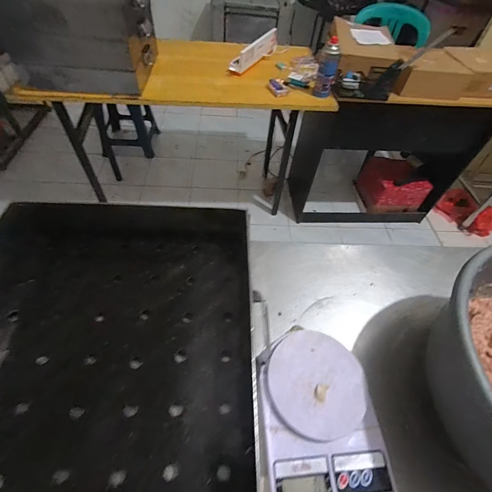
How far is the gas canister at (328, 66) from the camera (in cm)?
105.8
